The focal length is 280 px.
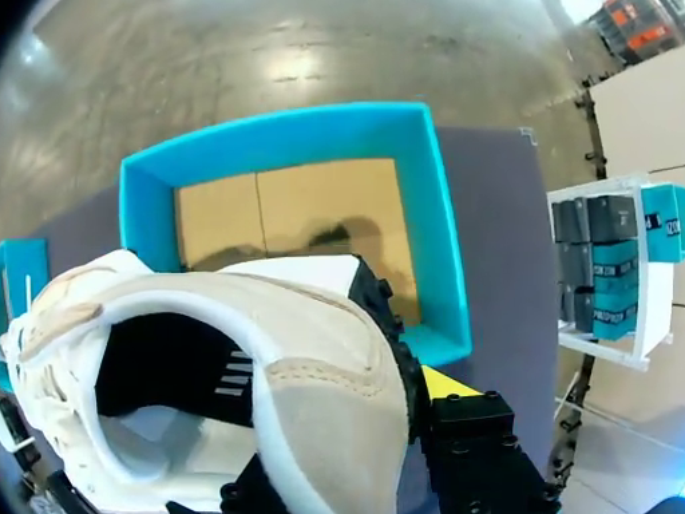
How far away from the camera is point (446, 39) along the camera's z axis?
1.266 m

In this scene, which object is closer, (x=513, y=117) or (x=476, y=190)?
(x=476, y=190)

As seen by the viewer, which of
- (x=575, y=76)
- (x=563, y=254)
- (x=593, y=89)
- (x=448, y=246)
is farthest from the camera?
(x=575, y=76)

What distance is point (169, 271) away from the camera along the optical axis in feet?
1.138

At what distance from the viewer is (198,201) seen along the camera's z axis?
387 mm

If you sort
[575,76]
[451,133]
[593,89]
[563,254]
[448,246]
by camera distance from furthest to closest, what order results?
[575,76], [593,89], [563,254], [451,133], [448,246]

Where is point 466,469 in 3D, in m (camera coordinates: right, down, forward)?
(0.030, 0.056, 0.053)

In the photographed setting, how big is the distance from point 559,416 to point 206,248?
2.256m

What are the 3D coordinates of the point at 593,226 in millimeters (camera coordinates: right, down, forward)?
(1108, -149, 886)

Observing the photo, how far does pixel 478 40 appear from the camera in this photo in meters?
1.290

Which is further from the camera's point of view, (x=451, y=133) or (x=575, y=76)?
(x=575, y=76)

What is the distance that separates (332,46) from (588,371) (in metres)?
2.618

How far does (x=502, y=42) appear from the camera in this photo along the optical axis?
131.1 centimetres

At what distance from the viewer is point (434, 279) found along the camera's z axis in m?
0.348

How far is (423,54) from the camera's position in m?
1.248

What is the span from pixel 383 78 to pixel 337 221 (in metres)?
1.202

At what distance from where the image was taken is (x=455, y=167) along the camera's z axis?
43.3cm

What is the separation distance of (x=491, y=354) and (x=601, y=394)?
5.618 ft

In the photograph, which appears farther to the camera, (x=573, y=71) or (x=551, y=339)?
(x=573, y=71)

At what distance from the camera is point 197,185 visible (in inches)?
15.19

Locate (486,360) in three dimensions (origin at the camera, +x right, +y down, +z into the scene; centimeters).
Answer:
(25.5, 19.0, 43.7)

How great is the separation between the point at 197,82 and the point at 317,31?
27.48 inches

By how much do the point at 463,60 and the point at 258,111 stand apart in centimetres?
120.2
